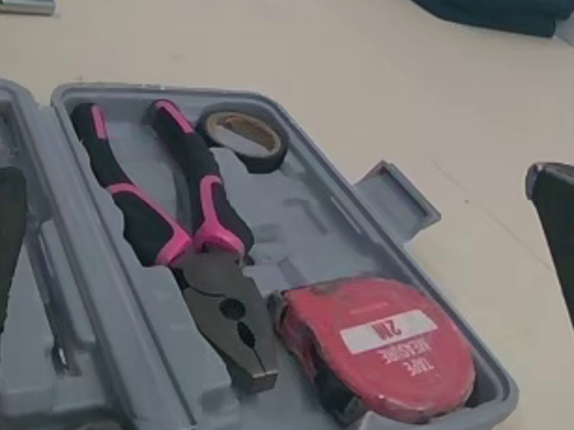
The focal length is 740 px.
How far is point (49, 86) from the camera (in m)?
0.364
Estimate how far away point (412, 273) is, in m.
0.288
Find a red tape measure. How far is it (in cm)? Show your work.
Pixel: (378, 348)
Edges: (290, 351), (470, 351)
Size in the image = 470 − 290 = 180 px
Actual size ≈ 6.2 cm
Depth = focal length × actual size / size in the image = 740 × 6.2 / 180 = 25.5 cm
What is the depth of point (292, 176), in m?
0.342
